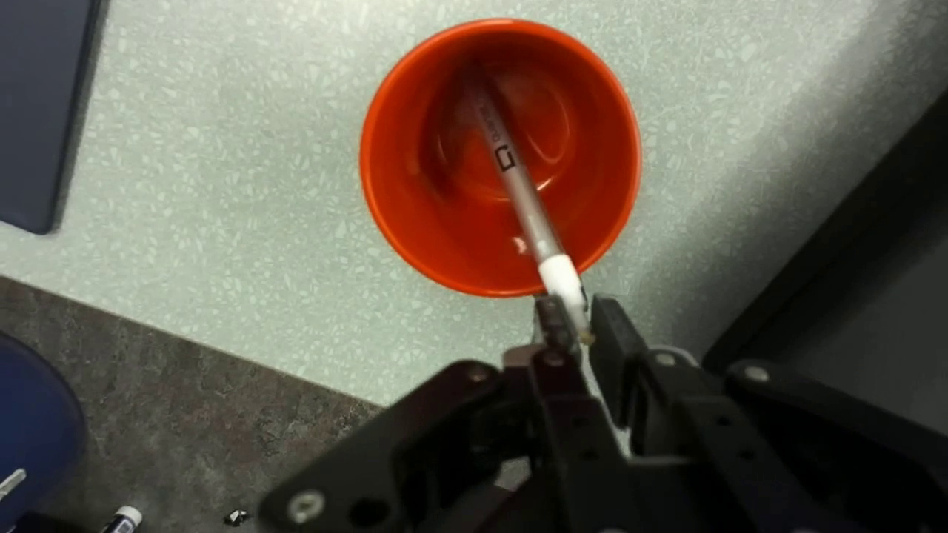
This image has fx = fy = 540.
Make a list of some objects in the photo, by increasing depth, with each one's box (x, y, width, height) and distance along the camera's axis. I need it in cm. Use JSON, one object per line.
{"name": "orange bowl", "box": [360, 19, 281, 278], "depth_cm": 22.8}
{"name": "small black object", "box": [0, 0, 100, 234], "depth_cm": 24.5}
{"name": "blue round chair", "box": [0, 333, 86, 199], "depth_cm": 121.3}

